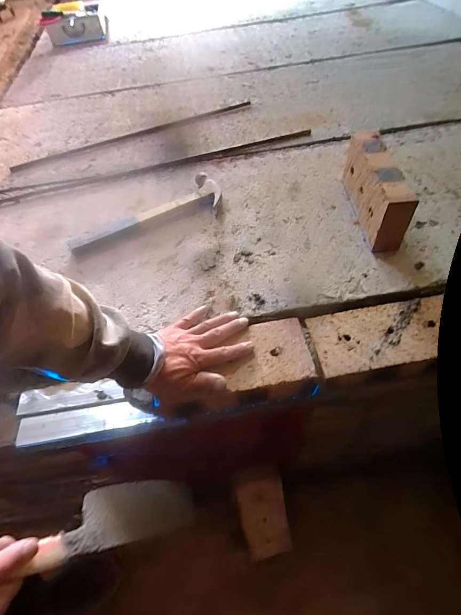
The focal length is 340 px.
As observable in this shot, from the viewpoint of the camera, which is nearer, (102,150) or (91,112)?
(102,150)

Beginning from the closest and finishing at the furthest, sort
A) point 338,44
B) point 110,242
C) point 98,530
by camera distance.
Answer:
point 98,530 → point 110,242 → point 338,44

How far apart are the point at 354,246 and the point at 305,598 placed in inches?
33.65

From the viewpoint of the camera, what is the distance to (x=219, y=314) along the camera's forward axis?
55.9 cm

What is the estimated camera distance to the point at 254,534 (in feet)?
2.68

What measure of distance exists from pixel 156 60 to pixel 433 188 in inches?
45.77

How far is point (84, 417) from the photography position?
1.745ft

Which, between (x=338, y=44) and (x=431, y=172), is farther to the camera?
(x=338, y=44)

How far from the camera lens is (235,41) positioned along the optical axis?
1361mm

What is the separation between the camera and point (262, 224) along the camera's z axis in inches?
27.67

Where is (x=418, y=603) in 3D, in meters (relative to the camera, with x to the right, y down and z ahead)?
(0.424, 0.666, 0.768)

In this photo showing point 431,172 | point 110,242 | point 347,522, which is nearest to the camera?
point 110,242

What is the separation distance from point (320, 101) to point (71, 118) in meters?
0.78

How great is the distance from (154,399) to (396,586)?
0.78 m

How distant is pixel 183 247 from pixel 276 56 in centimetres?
101.3

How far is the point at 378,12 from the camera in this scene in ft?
5.15

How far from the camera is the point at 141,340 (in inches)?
18.44

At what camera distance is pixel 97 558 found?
2.831ft

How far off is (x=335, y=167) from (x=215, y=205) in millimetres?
311

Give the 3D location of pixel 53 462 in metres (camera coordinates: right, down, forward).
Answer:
(-0.317, 0.277, 0.610)

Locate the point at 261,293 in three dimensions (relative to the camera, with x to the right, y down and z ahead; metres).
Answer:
(0.054, -0.023, 0.587)

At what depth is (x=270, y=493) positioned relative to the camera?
80.5 cm

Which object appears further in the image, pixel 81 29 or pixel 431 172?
pixel 81 29
